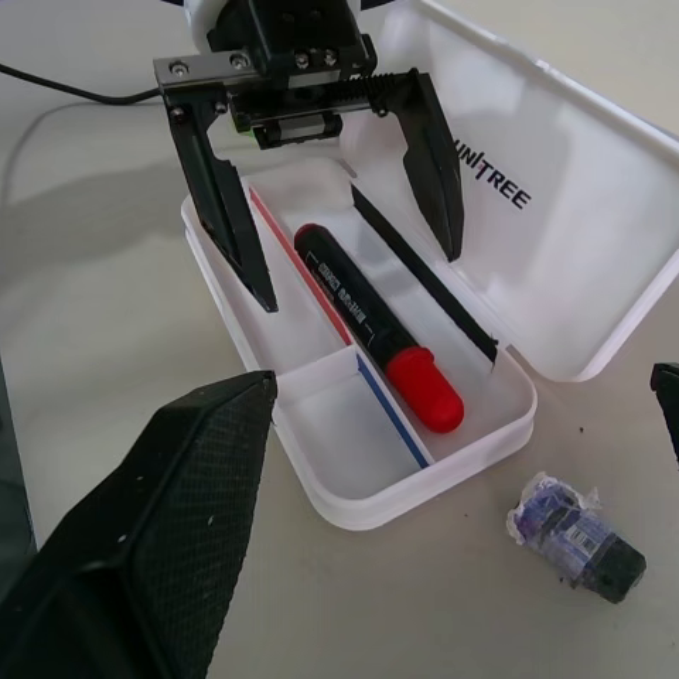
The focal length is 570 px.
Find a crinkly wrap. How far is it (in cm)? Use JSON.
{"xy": [580, 535], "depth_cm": 16.9}
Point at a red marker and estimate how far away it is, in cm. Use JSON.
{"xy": [379, 347], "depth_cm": 22.1}
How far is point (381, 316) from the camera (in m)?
0.23
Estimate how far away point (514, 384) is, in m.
0.22
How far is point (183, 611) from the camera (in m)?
0.06
